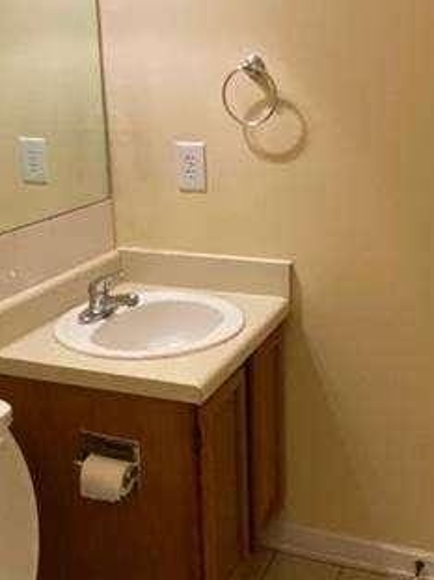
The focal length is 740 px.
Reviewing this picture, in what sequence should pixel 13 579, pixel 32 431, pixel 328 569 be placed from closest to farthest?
pixel 13 579 < pixel 32 431 < pixel 328 569

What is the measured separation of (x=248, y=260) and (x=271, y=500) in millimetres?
663

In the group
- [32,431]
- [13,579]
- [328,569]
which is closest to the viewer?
[13,579]

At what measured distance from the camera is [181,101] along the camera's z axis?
6.34ft

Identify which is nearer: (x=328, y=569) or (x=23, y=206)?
(x=23, y=206)

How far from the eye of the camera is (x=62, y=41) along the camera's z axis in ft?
6.12

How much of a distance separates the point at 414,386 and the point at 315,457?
36cm

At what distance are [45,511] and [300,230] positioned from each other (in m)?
0.92

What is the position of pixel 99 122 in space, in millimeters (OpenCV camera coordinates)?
(-320, -462, 2015)

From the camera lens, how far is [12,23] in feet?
5.58

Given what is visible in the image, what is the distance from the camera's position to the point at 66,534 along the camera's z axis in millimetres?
1747

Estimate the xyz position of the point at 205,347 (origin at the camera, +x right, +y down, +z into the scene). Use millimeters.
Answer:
(-23, 125, 1641)

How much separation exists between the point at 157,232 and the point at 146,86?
15.7 inches

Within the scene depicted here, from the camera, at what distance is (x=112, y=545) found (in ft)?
5.60

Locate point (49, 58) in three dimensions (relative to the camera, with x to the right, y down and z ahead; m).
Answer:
(-0.42, -0.58, 1.83)

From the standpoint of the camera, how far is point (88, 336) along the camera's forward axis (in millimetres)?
1743

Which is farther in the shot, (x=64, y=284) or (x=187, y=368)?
(x=64, y=284)

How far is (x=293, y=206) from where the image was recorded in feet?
6.22

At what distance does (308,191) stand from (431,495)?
871 millimetres

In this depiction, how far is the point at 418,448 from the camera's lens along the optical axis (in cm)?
196

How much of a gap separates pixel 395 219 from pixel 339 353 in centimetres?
39

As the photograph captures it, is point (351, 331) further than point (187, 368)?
Yes

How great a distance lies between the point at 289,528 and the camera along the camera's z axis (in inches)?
85.6
